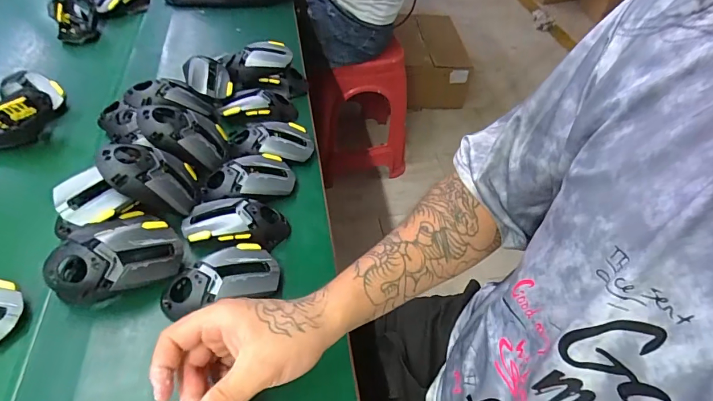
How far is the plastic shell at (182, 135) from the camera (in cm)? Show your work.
Edge pixels: (137, 110), (227, 158)
Real size ≈ 13.3 cm
Apparent size = √((227 - 137)² + (158 - 110)²) = 102 px
Focal length ≈ 410 px
Distance = focal length · real size / apparent size = 410 · 13.3 / 102 = 53.5 cm
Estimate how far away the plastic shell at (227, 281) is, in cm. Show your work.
Edge pixels: (160, 299), (281, 268)
Real size ≈ 13.3 cm
Apparent size = √((281 - 160)² + (299 - 268)²) = 125 px
Distance = focal length · real size / apparent size = 410 · 13.3 / 125 = 43.6 cm
